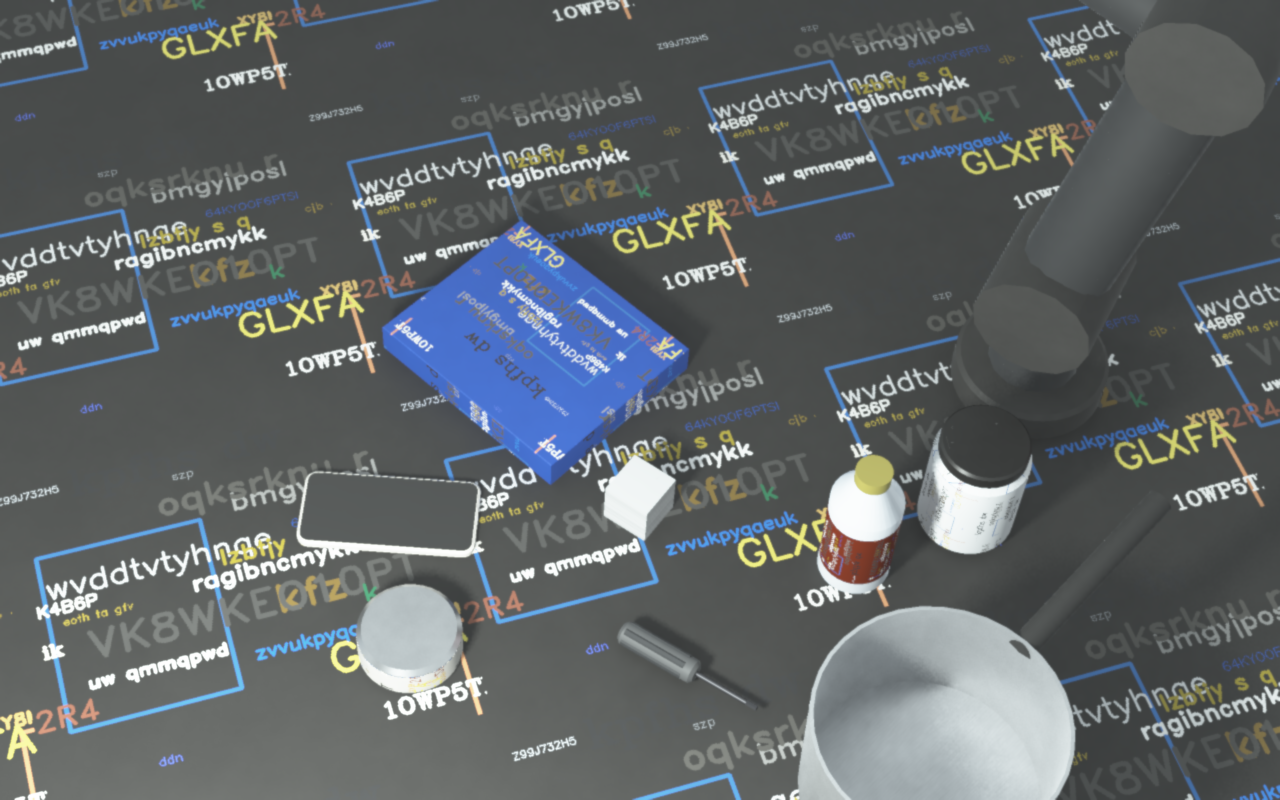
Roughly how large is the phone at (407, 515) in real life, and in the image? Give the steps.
Real size ~ 14.9 cm
Edges: (301, 508), (477, 520)
Size in the image = sqrt((477 - 301)**2 + (520 - 508)**2) = 176 px
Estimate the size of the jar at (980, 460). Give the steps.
Real size ~ 12.9 cm
Edges: (951, 549), (998, 408)
Size in the image = sqrt((998 - 951)**2 + (549 - 408)**2) = 149 px
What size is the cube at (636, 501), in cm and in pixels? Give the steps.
Real size ~ 5.7 cm
Edges: (621, 526), (656, 469)
Size in the image = sqrt((656 - 621)**2 + (526 - 469)**2) = 67 px
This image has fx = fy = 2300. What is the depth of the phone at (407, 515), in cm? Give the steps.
Depth = focal length * real size / size in the image = 2300 * 14.9 / 176 = 194.7 cm
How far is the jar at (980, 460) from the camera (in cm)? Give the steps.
Depth = focal length * real size / size in the image = 2300 * 12.9 / 149 = 199.1 cm
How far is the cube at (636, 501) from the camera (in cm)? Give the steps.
Depth = focal length * real size / size in the image = 2300 * 5.7 / 67 = 195.7 cm
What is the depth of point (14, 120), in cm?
217.3
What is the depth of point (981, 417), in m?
1.884
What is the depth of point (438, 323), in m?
2.019
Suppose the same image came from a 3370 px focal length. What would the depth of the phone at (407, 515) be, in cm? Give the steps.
Depth = focal length * real size / size in the image = 3370 * 14.9 / 176 = 285.3 cm
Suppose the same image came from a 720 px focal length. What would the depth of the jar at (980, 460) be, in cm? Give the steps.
Depth = focal length * real size / size in the image = 720 * 12.9 / 149 = 62.3 cm
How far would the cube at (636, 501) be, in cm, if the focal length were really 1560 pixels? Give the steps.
Depth = focal length * real size / size in the image = 1560 * 5.7 / 67 = 132.7 cm
